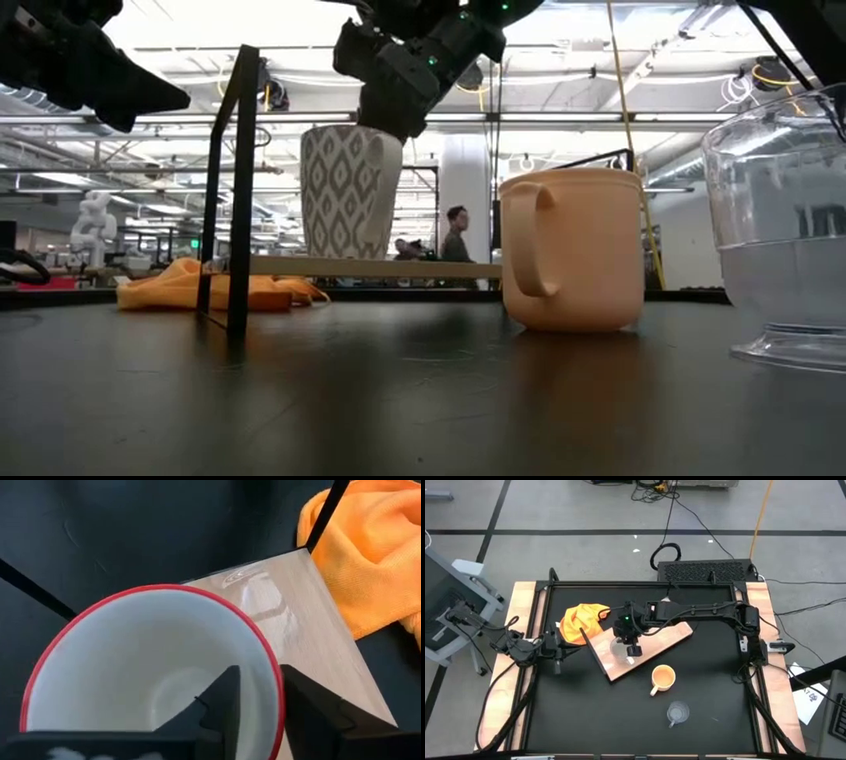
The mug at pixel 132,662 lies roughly two inches from the fingertips.
